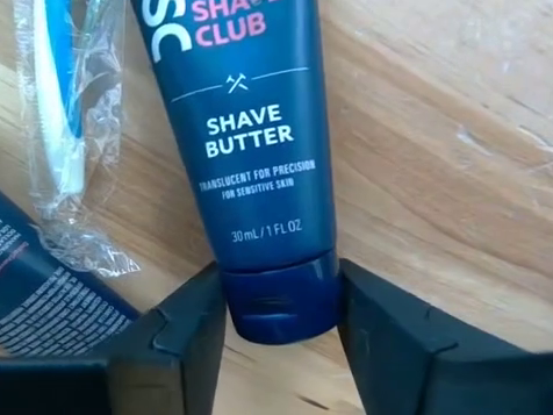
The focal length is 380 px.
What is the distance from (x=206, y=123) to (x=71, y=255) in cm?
5.8

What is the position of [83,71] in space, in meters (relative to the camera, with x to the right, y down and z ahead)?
(-0.049, -0.034, 0.090)

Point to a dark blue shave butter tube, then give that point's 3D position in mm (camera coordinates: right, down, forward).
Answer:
(242, 137), at (-7, -14, 75)

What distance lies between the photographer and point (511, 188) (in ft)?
0.328

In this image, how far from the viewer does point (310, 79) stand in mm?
76

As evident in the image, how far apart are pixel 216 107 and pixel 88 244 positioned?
60mm

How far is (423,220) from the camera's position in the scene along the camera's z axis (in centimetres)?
10.4

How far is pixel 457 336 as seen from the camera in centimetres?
6.5

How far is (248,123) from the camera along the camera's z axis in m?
0.074

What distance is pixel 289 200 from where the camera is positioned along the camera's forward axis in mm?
79

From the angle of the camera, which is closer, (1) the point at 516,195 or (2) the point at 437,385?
(2) the point at 437,385

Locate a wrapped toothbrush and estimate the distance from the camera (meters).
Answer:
(60, 104), 0.090 meters

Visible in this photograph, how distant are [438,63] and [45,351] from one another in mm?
126

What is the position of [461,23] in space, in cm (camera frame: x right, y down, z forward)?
(4.2, -4.2, 8.9)

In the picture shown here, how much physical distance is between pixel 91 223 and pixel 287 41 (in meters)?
0.077

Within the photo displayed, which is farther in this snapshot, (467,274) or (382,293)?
(467,274)

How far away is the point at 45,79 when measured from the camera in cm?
8.8

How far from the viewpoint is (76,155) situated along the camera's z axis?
94 mm

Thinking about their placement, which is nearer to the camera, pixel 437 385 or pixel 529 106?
pixel 437 385
